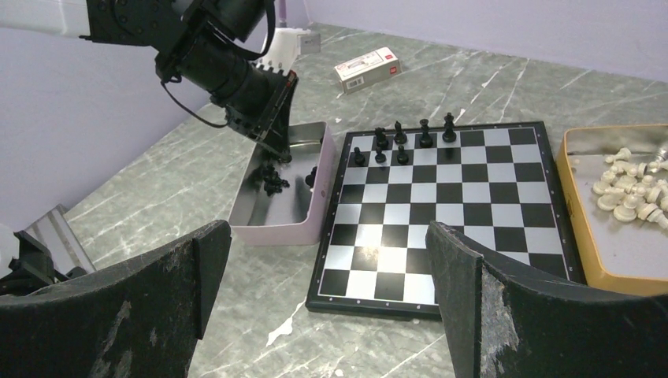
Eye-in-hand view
Measured from the camera, the closer of the white box at pixel (372, 67) and the tan tray is the tan tray.
A grasp on the white box at pixel (372, 67) requires a jaw opening of about six centimetres.
At its longest, the white box at pixel (372, 67) measures roughly eleven centimetres.
The board appears at a camera distance of forty-three centimetres.
